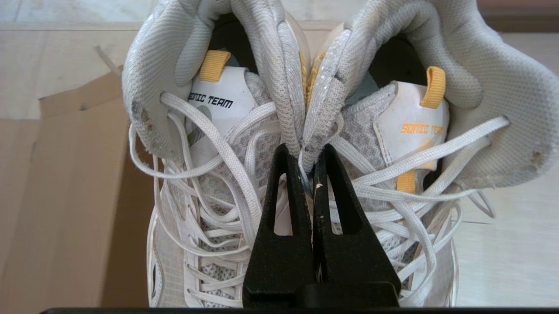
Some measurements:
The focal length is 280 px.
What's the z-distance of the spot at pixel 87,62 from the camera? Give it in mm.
563 millimeters
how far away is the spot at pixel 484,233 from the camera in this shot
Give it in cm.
40.7 centimeters
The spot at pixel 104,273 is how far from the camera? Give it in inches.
14.2 inches
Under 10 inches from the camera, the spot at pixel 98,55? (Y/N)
N
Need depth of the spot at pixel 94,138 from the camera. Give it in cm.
43.0 centimeters
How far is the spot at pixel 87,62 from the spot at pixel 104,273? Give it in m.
0.428 meters
